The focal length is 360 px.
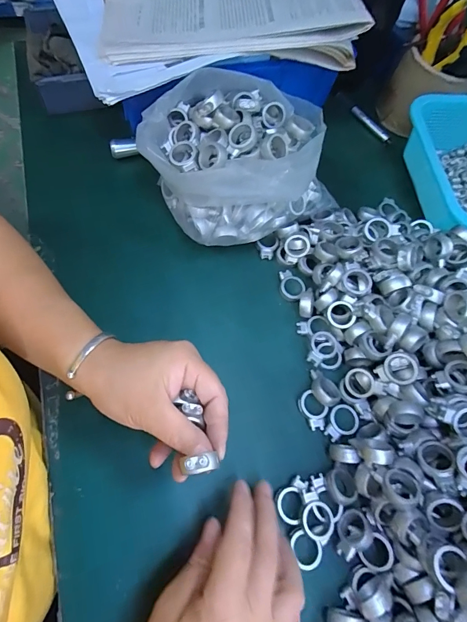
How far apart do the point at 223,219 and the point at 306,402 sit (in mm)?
188

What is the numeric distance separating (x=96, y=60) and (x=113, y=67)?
24 millimetres

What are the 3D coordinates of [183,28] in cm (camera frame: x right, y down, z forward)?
(-5.3, -30.3, 34.5)

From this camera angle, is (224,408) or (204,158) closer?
(224,408)

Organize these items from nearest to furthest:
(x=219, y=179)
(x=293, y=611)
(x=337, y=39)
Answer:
(x=293, y=611) → (x=219, y=179) → (x=337, y=39)

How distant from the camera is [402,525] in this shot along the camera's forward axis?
291mm

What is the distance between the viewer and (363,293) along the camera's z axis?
0.34 meters

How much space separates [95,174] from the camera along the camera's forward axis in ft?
1.34

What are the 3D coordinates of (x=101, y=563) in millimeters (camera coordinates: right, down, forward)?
(-101, 187, 287)

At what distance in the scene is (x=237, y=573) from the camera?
24.3 cm

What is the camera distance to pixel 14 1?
5.172 feet

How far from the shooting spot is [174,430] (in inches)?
9.71

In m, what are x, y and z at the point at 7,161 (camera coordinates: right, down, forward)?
(-0.894, -0.595, 1.285)

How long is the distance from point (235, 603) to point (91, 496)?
13.3 centimetres

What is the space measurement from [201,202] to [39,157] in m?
0.23

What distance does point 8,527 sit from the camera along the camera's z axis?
0.686 feet

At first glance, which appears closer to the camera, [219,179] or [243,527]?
[243,527]

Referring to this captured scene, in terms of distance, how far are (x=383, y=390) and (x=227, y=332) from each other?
0.496 ft

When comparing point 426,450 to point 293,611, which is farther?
point 426,450

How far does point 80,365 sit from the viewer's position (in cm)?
25.1

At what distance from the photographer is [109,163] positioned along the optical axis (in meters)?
0.42

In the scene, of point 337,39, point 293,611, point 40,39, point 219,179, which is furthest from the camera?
point 40,39

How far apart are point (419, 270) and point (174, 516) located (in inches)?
11.94
